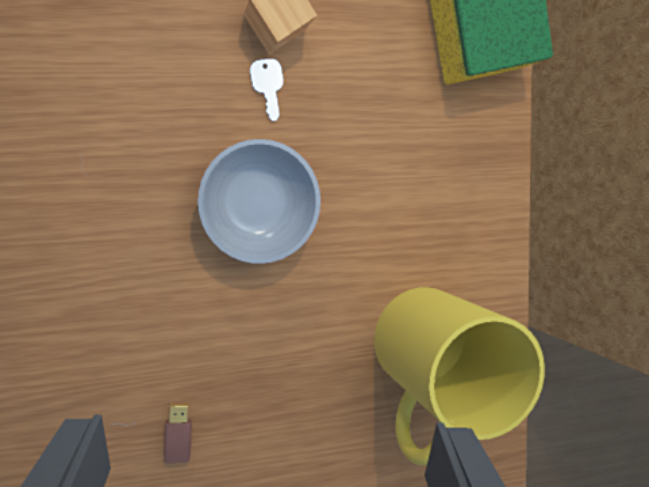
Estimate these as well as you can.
Operator: how far away is the mug at x=468, y=372 from the camera in this shot
(Unit: cm) Tell me briefly.
Robot: I'd say 37.4 centimetres.
Operator: Quick check: how far is the cube at x=279, y=20 from the plug at x=177, y=434 (cm)? Tell me briefly.
Robot: Just about 27.9 centimetres.
Operator: Distance from the key at x=268, y=83 to the bowl at x=258, y=200 (cm)? Tell me briefly.
Robot: My estimate is 7.8 centimetres.
